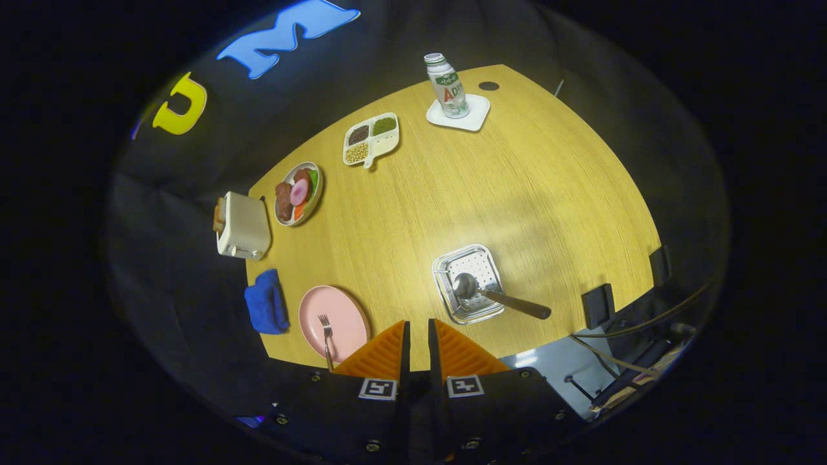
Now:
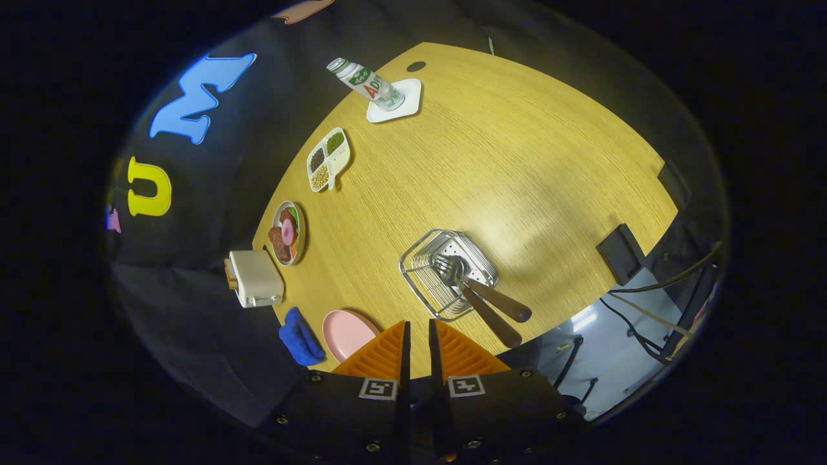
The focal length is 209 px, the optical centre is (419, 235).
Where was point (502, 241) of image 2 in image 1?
[511, 268]
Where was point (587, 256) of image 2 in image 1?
[572, 300]
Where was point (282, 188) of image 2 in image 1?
[308, 147]
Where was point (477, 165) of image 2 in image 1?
[515, 198]
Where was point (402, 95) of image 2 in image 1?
[468, 108]
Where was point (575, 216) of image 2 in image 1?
[575, 265]
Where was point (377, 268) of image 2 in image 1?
[385, 259]
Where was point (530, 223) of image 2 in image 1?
[539, 260]
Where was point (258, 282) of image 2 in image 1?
[246, 232]
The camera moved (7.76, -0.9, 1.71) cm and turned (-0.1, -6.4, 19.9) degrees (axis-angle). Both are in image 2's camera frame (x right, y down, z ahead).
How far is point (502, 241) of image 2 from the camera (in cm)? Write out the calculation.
Match in image 1: (511, 268)
Lens distortion: too large to triangulate
Estimated depth ≈ 27.1 cm
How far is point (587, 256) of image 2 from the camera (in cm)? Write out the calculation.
Match in image 1: (572, 300)
Lens distortion: too large to triangulate
Estimated depth ≈ 20.6 cm
